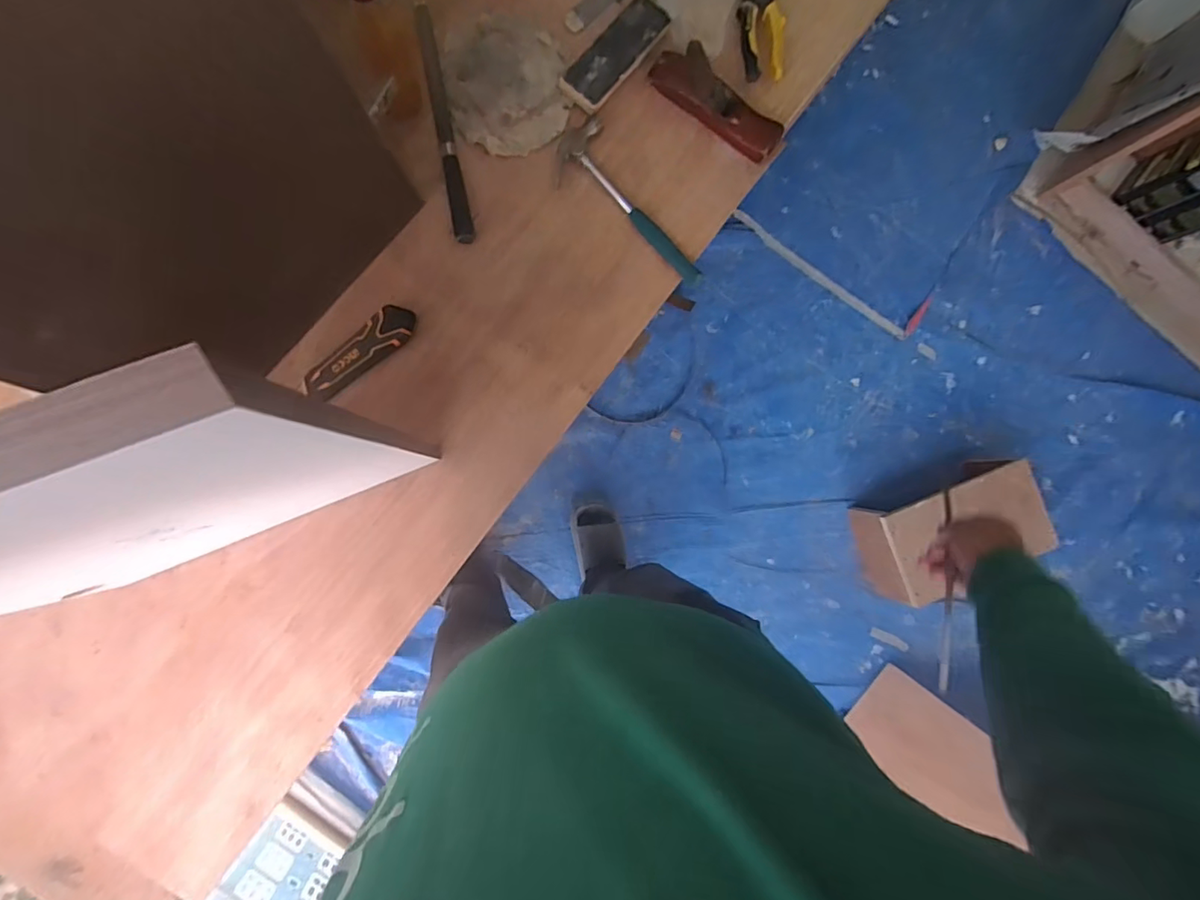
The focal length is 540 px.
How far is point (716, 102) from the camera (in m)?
0.688
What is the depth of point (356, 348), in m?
0.644
